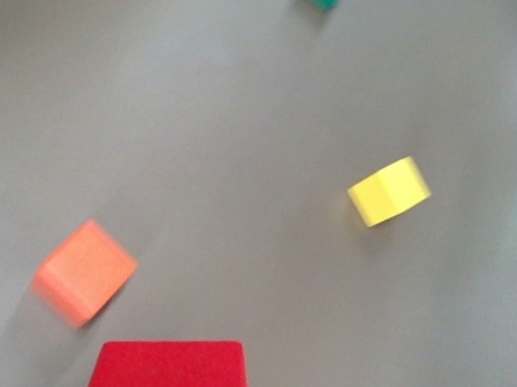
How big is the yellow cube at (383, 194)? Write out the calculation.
True span ≈ 7.4 cm
Edges: (357, 208), (420, 175)
Span in the image = √((420 − 357)² + (208 − 175)²) = 71 px
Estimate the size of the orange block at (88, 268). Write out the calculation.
True span ≈ 6.5 cm
Edges: (51, 306), (115, 242)
Span in the image = √((115 − 51)² + (306 − 242)²) = 91 px
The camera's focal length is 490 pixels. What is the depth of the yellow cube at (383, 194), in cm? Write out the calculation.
Distance = focal length × true span / span in the image = 490 × 7.4 / 71 = 51.1 cm
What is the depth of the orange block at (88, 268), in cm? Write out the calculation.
Distance = focal length × true span / span in the image = 490 × 6.5 / 91 = 35.0 cm
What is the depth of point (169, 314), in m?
0.405
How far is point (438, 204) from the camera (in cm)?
60.0
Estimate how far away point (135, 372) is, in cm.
15.5
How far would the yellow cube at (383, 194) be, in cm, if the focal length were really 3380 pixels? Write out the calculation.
Distance = focal length × true span / span in the image = 3380 × 7.4 / 71 = 352.3 cm
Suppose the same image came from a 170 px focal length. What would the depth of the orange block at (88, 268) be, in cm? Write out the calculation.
Distance = focal length × true span / span in the image = 170 × 6.5 / 91 = 12.1 cm
